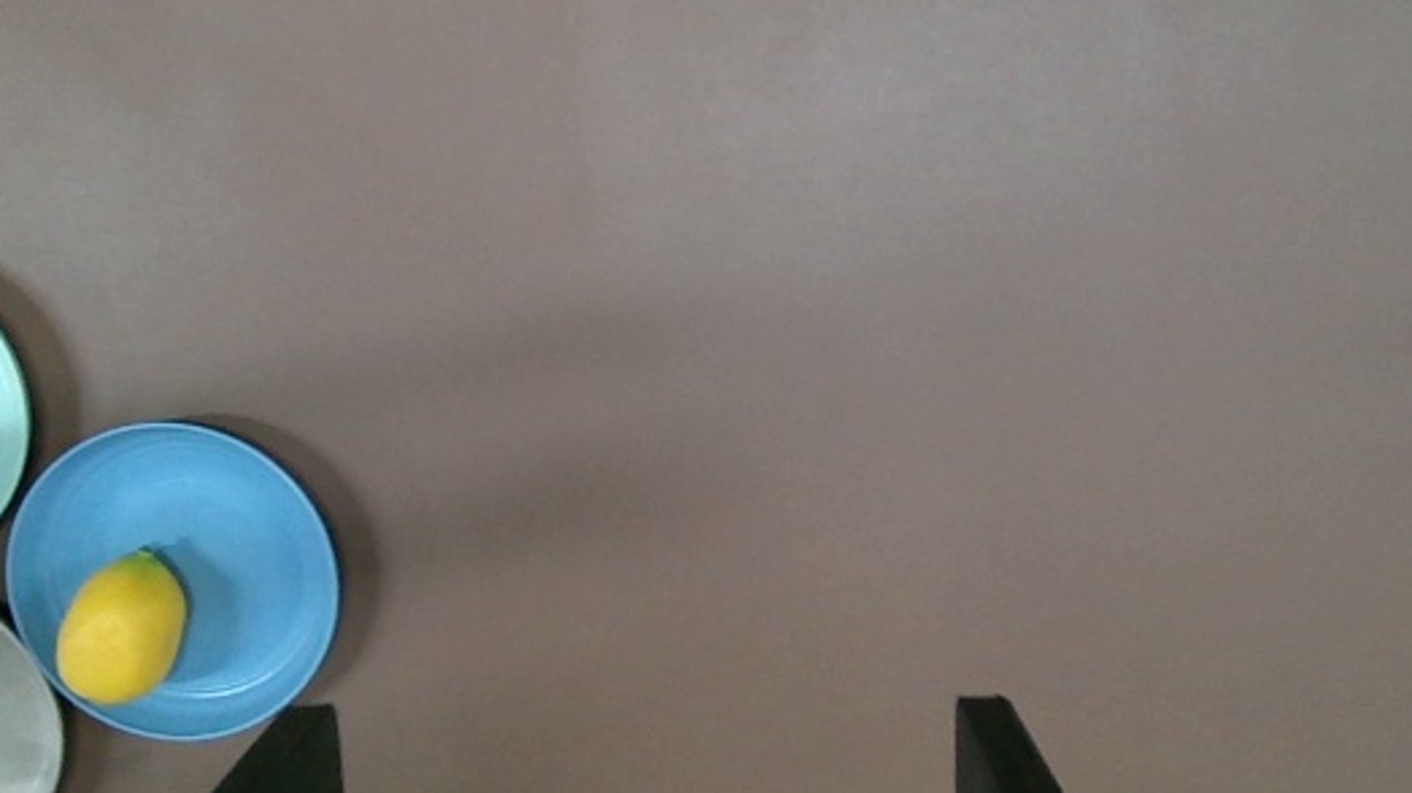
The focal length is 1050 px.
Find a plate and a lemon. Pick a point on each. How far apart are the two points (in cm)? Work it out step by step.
Plate: pixel (260, 546), depth ≈ 63.8 cm
Lemon: pixel (122, 629), depth ≈ 59.2 cm
Offset across the image ≈ 7.1 cm
Depth offset = 63.8 − 59.2 = 4.6 cm
Straight-line distance = √(offset across the image² + depth offset²) = √(7.1² + 4.6²) = 8.5 cm
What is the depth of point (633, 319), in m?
0.626
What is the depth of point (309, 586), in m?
0.638
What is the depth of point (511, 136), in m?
0.613
